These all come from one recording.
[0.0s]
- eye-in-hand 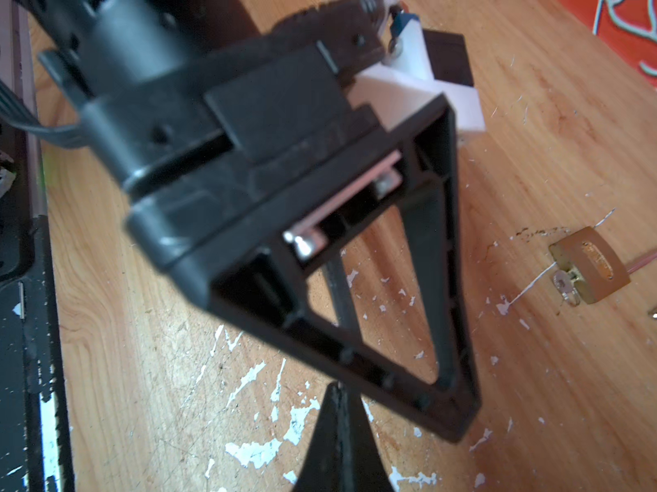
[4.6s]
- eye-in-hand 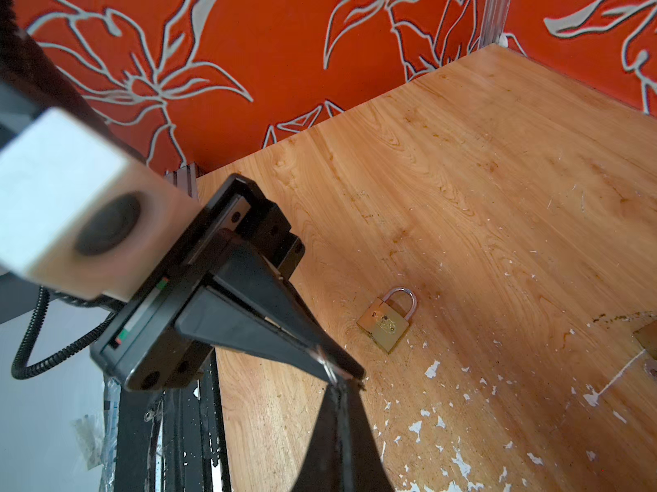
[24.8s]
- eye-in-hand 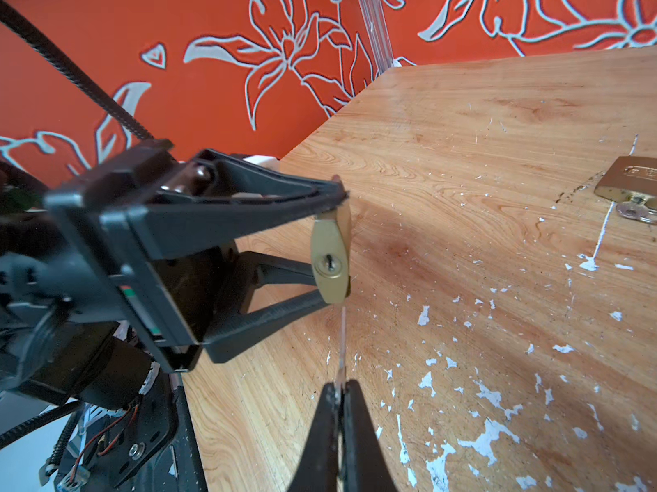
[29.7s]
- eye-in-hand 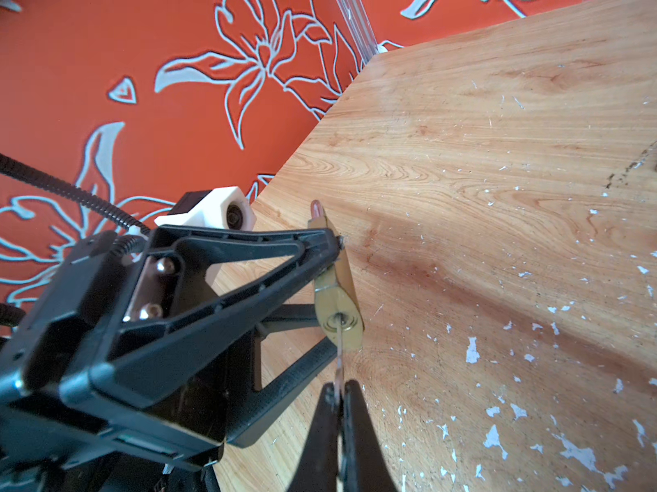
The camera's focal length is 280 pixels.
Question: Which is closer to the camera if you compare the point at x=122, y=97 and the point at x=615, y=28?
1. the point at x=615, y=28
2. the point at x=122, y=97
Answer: 1. the point at x=615, y=28

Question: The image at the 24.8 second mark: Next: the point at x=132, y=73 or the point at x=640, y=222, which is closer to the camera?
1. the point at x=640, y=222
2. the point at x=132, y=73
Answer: 1. the point at x=640, y=222

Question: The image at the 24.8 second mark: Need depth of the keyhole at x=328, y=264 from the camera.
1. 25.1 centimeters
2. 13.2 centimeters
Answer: 2. 13.2 centimeters

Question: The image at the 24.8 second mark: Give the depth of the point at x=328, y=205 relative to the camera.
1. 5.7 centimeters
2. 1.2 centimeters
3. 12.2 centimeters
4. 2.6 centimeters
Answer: 3. 12.2 centimeters

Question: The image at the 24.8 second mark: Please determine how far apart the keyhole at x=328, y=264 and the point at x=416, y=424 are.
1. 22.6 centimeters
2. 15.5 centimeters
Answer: 2. 15.5 centimeters

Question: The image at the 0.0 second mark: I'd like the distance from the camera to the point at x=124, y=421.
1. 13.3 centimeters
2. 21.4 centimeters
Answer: 2. 21.4 centimeters

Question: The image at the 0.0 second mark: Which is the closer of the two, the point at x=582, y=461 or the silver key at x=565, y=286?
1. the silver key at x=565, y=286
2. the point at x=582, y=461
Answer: 2. the point at x=582, y=461

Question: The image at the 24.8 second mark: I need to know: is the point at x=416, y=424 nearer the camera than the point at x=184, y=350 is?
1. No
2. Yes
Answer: 1. No

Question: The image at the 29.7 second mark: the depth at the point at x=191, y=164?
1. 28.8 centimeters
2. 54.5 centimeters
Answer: 2. 54.5 centimeters

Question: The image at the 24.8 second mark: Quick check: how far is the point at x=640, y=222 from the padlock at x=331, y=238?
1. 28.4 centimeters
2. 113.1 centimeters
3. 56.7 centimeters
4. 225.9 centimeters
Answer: 1. 28.4 centimeters

